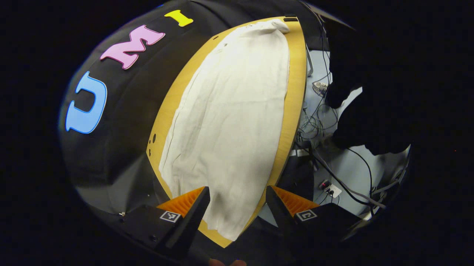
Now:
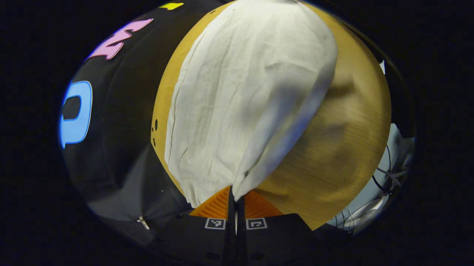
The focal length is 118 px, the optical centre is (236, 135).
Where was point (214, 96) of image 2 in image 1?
[198, 121]
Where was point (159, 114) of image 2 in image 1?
[158, 130]
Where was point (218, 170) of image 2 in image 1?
[193, 167]
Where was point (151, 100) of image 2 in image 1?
[153, 116]
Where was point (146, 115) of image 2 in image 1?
[147, 128]
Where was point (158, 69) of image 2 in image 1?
[163, 90]
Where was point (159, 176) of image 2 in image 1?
[148, 183]
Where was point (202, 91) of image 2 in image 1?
[192, 116]
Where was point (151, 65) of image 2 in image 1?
[158, 85]
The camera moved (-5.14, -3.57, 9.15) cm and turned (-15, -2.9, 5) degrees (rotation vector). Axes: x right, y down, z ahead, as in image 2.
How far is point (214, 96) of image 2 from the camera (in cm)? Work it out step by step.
Same point in image 1: (198, 121)
Lens distortion: too large to triangulate
Estimated depth: about 17.1 cm
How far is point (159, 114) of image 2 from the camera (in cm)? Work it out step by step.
Same point in image 1: (158, 130)
Lens distortion: too large to triangulate
Estimated depth: about 41.0 cm
